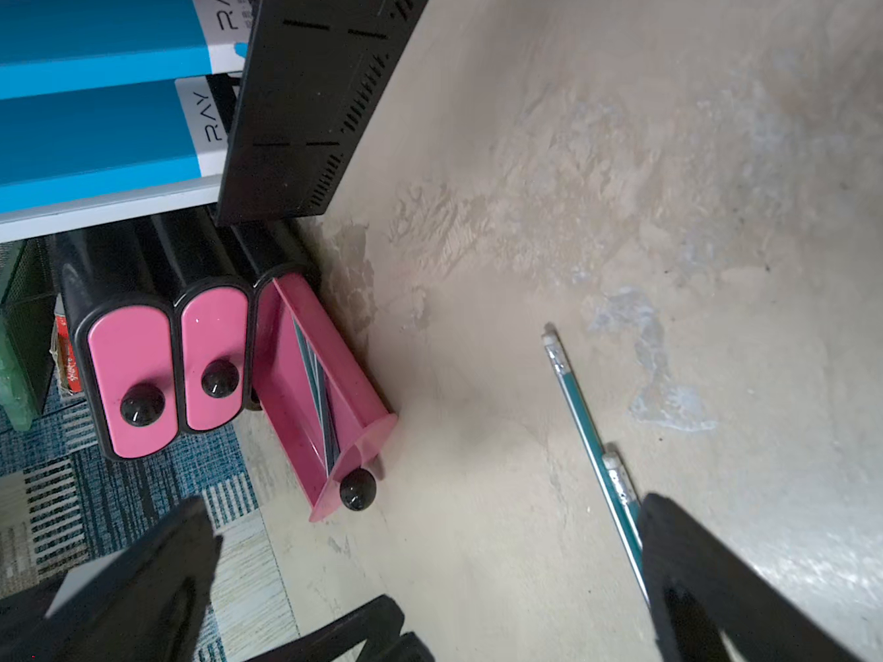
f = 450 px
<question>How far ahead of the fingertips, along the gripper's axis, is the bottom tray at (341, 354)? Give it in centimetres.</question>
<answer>23.3 centimetres</answer>
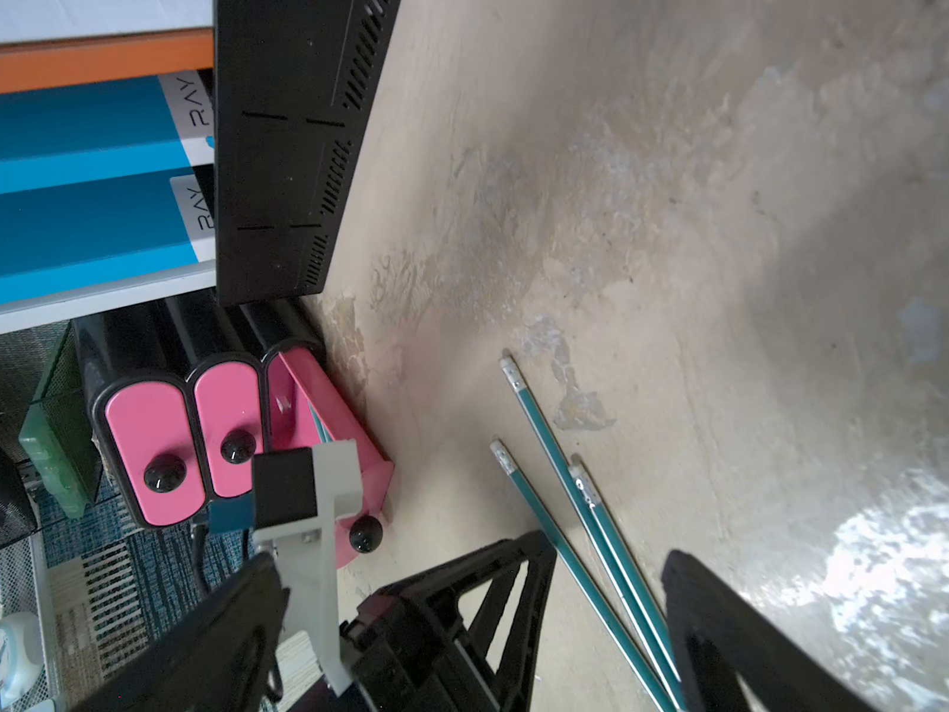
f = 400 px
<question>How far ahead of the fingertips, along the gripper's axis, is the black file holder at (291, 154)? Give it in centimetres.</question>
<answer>22.1 centimetres</answer>
